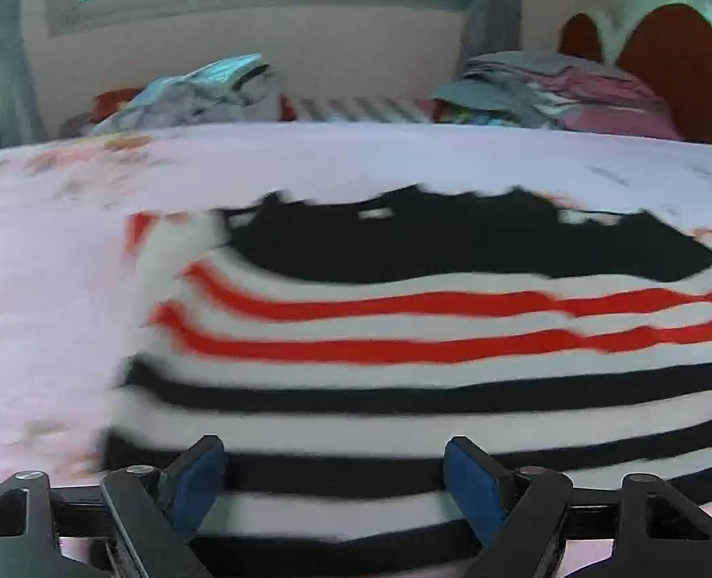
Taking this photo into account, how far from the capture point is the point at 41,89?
1.527m

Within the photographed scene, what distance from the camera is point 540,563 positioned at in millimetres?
66

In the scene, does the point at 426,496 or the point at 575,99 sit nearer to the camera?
the point at 426,496

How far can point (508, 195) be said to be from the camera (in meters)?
0.417

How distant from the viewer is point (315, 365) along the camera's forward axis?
0.237 metres

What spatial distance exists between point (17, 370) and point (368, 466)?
17.8 centimetres

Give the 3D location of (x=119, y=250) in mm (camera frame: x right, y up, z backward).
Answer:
(-156, 28, -308)

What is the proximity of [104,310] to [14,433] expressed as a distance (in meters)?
0.093

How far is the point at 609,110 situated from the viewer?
1.091 meters

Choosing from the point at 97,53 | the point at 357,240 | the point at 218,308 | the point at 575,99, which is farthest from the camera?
the point at 97,53

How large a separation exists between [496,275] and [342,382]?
0.138 m

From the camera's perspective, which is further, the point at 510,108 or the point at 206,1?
the point at 206,1

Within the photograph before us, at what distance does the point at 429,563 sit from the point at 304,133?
462mm

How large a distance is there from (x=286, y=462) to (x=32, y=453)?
11.0cm

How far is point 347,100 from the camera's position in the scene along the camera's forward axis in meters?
1.825

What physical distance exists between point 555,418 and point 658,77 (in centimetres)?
170.8

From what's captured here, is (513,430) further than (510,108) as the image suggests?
No

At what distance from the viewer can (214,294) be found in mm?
276

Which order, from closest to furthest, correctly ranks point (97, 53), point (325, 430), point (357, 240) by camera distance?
point (325, 430) < point (357, 240) < point (97, 53)

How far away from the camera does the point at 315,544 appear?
15.8cm

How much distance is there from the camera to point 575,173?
0.499 meters

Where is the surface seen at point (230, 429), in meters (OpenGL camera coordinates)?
(-0.051, -0.057, -0.198)

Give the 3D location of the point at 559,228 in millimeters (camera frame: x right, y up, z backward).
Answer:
(160, 49, -376)
